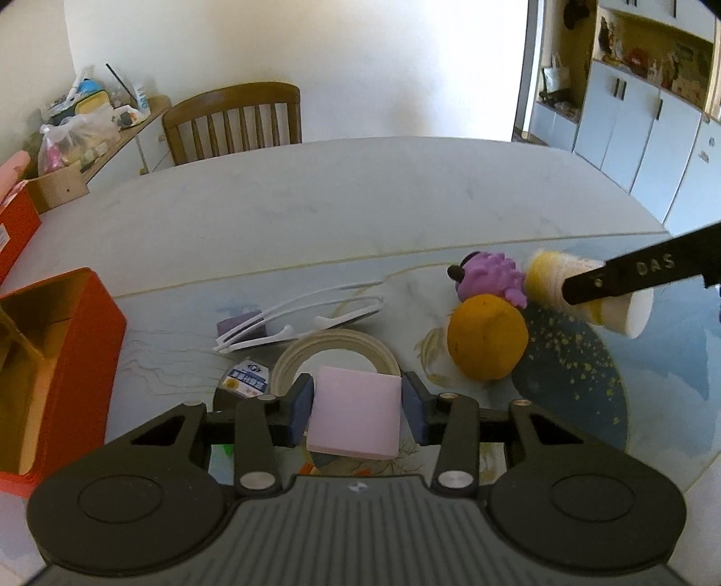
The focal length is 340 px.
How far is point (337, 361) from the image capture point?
206 mm

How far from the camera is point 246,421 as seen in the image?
87mm

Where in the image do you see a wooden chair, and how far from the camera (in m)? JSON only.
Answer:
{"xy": [233, 99], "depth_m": 0.867}

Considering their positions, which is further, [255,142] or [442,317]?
[255,142]

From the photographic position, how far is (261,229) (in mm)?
339

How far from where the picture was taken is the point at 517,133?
2581 mm

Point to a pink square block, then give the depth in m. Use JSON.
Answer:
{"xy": [356, 417], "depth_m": 0.139}

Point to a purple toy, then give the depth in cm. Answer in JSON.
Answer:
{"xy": [491, 275], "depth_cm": 22.2}

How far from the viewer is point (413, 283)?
0.28 m

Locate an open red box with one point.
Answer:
(50, 361)

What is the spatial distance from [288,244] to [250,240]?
43 millimetres

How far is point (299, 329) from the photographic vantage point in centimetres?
24.9

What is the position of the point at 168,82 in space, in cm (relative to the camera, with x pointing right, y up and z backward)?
(-62.0, 71.9, -81.0)

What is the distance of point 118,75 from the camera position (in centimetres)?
72.2

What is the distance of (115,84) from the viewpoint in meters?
0.69

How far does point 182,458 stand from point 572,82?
10.919 feet

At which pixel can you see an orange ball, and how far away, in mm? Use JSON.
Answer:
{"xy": [487, 338], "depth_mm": 186}

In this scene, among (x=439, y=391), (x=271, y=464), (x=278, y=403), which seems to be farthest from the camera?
(x=439, y=391)

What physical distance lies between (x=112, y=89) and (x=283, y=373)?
1134mm

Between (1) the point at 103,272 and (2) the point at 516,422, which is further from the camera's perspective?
(1) the point at 103,272

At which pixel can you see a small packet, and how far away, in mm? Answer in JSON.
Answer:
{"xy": [246, 377], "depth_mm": 202}

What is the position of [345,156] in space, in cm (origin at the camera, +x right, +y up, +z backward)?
(-1.6, 20.6, -45.4)

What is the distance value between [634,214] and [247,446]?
1.849 ft
